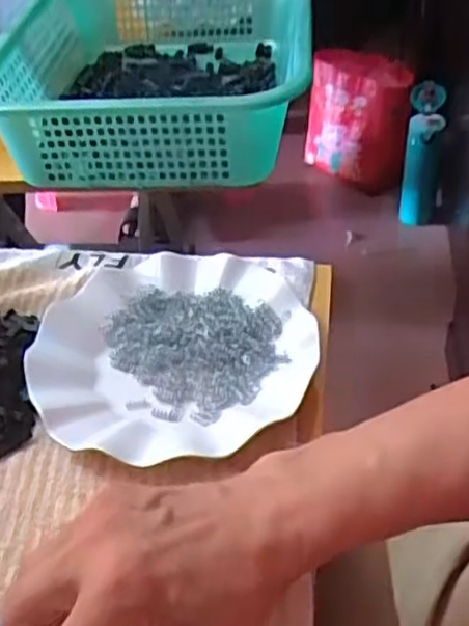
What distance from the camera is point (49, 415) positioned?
1.444 ft

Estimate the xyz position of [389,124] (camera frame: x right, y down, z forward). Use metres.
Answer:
(0.308, -0.376, 1.503)

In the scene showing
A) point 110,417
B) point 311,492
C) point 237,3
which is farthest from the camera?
point 237,3

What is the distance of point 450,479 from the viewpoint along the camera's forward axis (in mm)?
353

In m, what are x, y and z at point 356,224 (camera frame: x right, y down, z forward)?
(0.236, -0.172, 1.467)

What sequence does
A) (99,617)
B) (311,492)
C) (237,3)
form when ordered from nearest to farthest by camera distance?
(99,617) < (311,492) < (237,3)

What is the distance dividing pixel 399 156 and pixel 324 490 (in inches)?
51.42

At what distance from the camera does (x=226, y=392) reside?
46.7 centimetres

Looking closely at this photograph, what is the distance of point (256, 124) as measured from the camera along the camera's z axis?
604mm

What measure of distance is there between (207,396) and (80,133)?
0.281 metres

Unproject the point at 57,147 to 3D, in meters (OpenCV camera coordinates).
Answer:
(-0.152, -0.142, 0.636)

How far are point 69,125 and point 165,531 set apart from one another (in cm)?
40.7

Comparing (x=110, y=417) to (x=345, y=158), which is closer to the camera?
(x=110, y=417)

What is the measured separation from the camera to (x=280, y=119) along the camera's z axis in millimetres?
602

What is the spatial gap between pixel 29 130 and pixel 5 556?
0.366 m

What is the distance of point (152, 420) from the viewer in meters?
0.458

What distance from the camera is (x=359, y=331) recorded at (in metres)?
1.181

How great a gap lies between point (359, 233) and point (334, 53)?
0.403m

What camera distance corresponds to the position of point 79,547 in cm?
30.6

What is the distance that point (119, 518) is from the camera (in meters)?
0.318

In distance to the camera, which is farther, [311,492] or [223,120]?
[223,120]

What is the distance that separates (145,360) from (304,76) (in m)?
0.270

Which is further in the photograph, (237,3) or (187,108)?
(237,3)
